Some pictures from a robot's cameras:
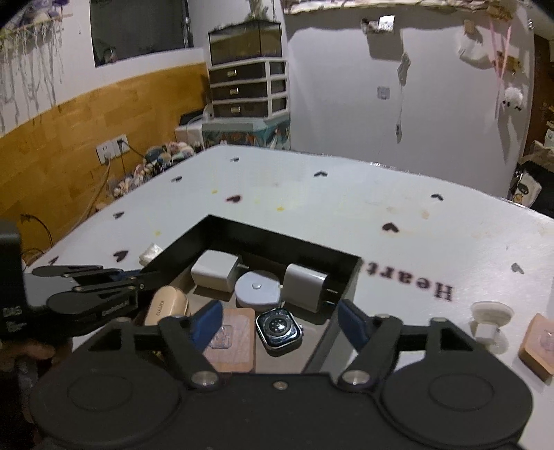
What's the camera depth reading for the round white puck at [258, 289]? 27.8 centimeters
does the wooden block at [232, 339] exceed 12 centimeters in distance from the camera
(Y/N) Y
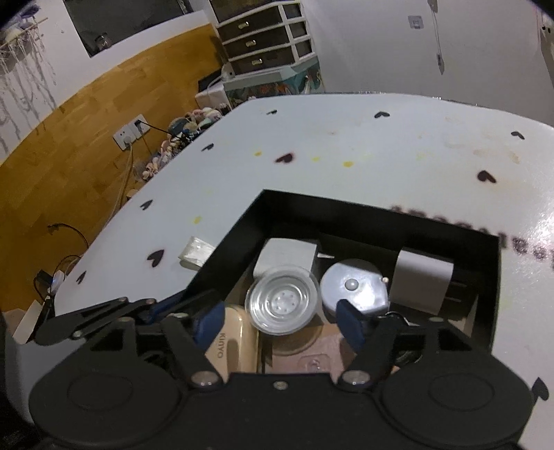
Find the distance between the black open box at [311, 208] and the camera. 20.6 centimeters
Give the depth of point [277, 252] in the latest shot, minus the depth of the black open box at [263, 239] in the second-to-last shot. -6.7 centimeters
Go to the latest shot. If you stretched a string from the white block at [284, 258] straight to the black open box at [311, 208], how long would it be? 4.8 centimeters
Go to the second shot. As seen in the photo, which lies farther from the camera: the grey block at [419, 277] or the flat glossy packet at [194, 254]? The flat glossy packet
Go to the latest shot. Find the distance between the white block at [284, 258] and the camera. 21.5 centimeters
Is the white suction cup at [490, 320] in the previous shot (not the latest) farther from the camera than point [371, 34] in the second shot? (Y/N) N
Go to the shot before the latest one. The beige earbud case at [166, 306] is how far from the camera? 23.7 centimeters
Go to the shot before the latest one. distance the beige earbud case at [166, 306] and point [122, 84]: 119.1 centimeters
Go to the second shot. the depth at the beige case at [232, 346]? 16.8 centimeters
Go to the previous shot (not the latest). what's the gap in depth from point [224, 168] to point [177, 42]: 45.9 centimeters
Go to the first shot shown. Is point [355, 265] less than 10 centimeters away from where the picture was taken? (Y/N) N
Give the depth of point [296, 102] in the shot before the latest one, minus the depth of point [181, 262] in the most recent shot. 84.7 centimeters
